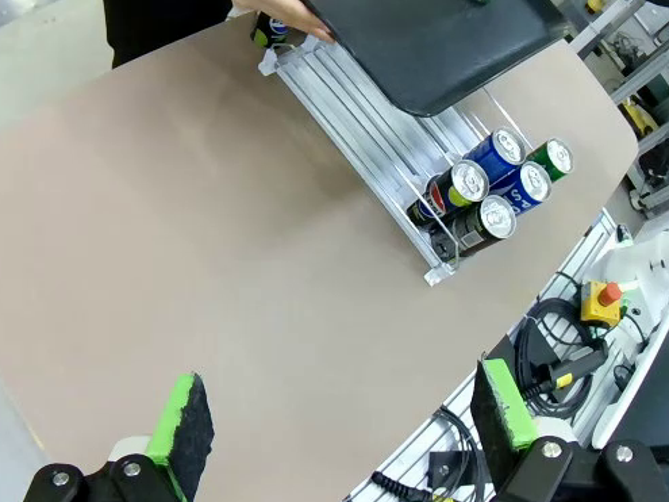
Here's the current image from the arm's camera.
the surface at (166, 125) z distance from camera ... 57 cm
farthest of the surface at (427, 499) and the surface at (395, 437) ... The surface at (427, 499)
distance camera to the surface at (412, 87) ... 47 cm
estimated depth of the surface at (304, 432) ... 52 cm
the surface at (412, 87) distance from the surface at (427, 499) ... 58 cm
